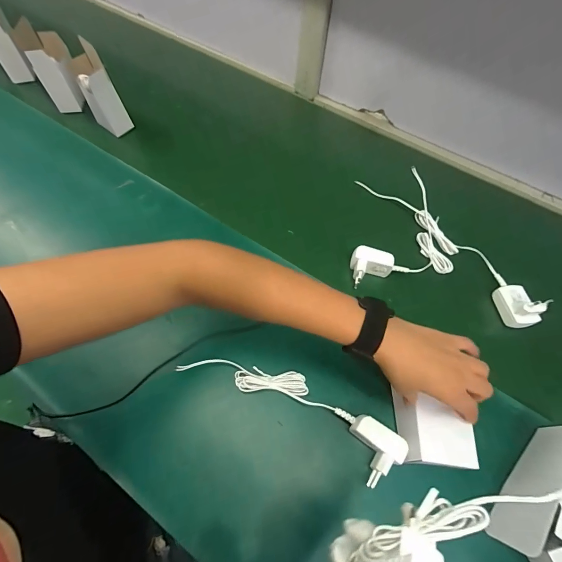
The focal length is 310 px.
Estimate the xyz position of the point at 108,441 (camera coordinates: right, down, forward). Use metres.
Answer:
(-0.209, 0.194, 0.379)

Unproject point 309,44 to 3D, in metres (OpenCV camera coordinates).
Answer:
(0.060, -0.492, 0.650)

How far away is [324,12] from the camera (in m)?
0.597

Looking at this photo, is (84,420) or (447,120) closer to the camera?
(84,420)

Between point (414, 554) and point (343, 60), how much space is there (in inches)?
30.22

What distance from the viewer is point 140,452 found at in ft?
1.249

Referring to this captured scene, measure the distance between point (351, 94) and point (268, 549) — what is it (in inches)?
31.10

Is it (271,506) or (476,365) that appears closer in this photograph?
(476,365)

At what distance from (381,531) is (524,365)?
0.594 meters

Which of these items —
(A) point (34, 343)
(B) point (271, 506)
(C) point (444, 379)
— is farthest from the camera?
(B) point (271, 506)

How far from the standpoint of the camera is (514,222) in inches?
26.70

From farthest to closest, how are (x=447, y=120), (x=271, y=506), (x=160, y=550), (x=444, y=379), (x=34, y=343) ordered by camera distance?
1. (x=447, y=120)
2. (x=160, y=550)
3. (x=271, y=506)
4. (x=444, y=379)
5. (x=34, y=343)

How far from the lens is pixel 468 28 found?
0.507m

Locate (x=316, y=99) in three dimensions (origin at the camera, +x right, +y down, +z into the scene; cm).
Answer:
(8.1, -41.3, 71.4)

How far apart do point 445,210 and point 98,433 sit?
30.72 inches

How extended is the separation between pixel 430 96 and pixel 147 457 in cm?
76.5

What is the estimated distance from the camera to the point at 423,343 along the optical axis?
11.52 inches

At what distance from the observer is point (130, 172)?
55.7 cm

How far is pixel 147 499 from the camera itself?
1.138ft

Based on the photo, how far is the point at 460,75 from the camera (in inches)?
22.08

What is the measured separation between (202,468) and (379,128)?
0.711 metres

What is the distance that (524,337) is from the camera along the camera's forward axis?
0.655m

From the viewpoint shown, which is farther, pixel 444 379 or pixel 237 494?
pixel 237 494
